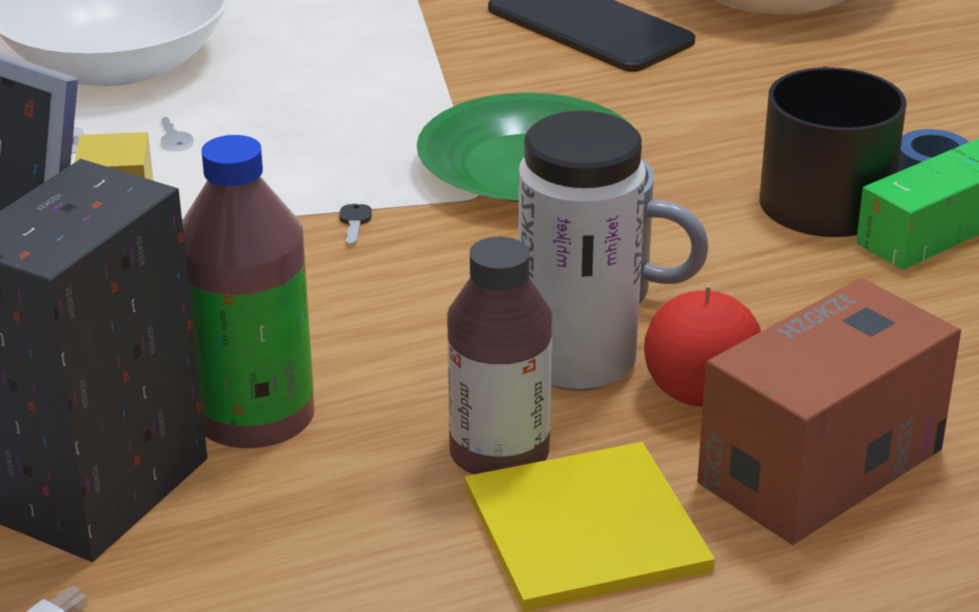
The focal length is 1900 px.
**Question:** Pixel (34,24) nearer to the lens than the bottle at pixel (499,362)? Answer yes or no.
**Answer:** no

**Question:** Pixel (794,222) nearer to the lens than the jar at pixel (585,241)? Answer yes or no.
**Answer:** no

**Question:** Pixel (760,106) nearer to the lens than pixel (69,282)? Answer yes or no.
**Answer:** no

**Question:** Pixel (63,139) nearer to the lens than the key at pixel (175,138)? Answer yes or no.
**Answer:** yes

**Question:** The bowl at pixel (108,34) nearer to the lens than pixel (242,405)? Answer yes or no.
**Answer:** no

**Question:** please estimate depth for pixel (700,559)
In m, please.
**Answer:** 0.924 metres

